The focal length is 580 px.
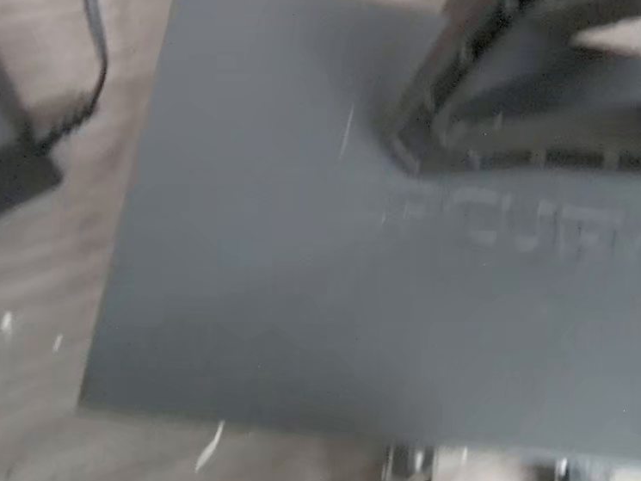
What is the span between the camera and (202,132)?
14.2 centimetres

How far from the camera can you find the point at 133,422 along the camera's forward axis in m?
0.147

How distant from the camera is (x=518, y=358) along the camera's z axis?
5.03 inches

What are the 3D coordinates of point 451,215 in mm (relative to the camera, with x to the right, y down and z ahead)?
(33, -6, 137)

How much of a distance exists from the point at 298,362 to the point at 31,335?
0.070 metres

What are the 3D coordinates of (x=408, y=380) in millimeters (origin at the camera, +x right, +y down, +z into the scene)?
(20, 29, 126)

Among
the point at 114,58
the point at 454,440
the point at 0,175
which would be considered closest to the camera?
the point at 454,440

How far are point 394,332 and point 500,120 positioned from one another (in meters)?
0.051

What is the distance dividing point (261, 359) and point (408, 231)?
0.141 feet

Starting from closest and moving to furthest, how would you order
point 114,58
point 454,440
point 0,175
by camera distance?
point 454,440 < point 0,175 < point 114,58

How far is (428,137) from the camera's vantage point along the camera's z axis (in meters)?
0.133

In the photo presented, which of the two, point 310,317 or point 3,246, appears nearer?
point 310,317

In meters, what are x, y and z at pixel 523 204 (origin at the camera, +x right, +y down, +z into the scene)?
(0.051, -0.009, 0.138)

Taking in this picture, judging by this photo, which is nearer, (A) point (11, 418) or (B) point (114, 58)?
(A) point (11, 418)

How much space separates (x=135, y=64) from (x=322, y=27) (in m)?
0.057

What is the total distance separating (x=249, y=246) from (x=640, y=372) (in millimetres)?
95

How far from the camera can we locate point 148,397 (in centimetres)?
12.5

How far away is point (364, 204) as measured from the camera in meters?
0.137

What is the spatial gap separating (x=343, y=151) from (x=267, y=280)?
3.5 centimetres

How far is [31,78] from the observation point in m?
0.170

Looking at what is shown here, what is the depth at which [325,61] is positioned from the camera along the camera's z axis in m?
0.147

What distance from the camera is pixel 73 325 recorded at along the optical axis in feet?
0.503
